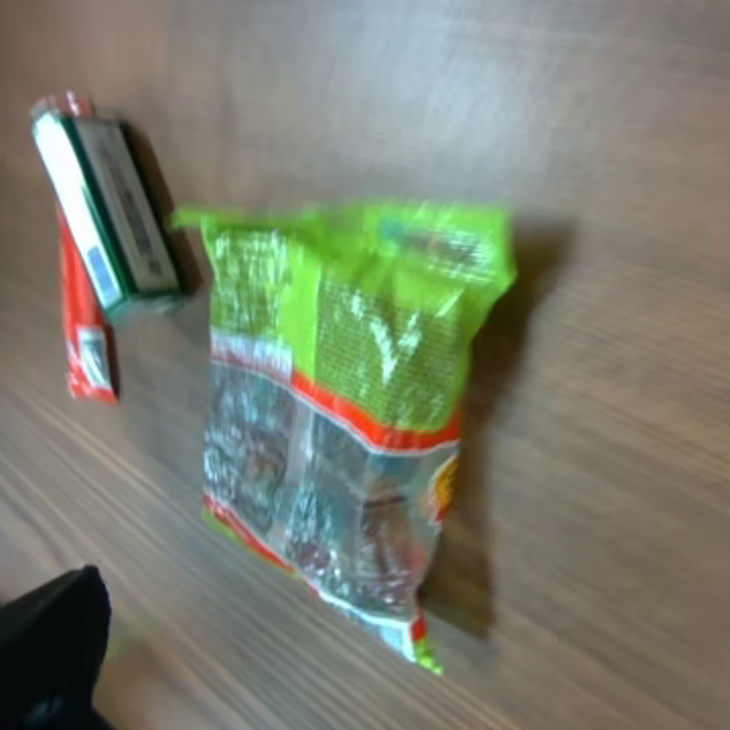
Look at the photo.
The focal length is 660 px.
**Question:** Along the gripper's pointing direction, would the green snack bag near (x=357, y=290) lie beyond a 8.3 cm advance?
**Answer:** yes

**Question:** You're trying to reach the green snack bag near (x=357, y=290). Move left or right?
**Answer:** left

